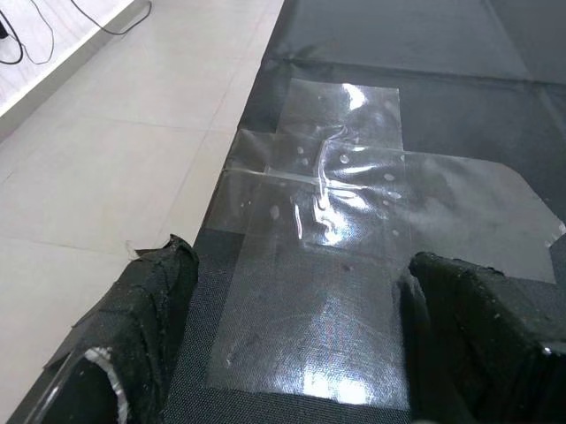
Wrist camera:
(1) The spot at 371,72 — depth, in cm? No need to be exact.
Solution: 22 centimetres
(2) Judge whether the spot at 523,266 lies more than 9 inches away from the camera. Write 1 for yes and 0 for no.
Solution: 0
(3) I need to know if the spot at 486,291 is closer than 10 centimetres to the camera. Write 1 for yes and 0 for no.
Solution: 1
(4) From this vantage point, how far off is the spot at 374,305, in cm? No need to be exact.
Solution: 11 centimetres
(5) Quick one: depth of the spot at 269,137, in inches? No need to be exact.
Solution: 7 inches
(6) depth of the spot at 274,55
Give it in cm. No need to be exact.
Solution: 24 centimetres
